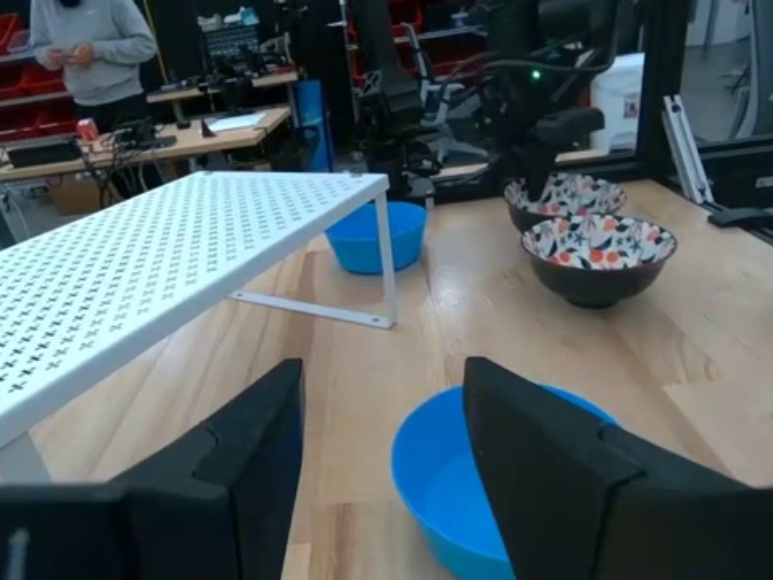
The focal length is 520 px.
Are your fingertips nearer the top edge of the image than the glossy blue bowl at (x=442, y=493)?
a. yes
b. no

a

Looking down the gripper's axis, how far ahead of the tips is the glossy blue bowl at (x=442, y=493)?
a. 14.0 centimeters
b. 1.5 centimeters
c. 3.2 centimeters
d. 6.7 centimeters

a

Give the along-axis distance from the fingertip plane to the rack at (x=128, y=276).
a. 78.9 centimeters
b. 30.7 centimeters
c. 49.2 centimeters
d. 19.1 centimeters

d

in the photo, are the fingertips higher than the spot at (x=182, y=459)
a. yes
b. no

a

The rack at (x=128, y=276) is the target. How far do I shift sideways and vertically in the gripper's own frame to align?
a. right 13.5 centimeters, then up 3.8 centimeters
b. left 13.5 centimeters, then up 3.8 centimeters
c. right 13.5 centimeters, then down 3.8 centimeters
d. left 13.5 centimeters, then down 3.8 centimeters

d

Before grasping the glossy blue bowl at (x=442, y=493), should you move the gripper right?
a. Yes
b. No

a

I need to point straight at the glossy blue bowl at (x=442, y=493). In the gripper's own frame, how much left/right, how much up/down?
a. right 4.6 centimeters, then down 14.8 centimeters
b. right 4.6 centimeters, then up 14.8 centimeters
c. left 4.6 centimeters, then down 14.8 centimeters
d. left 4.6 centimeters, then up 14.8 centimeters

a

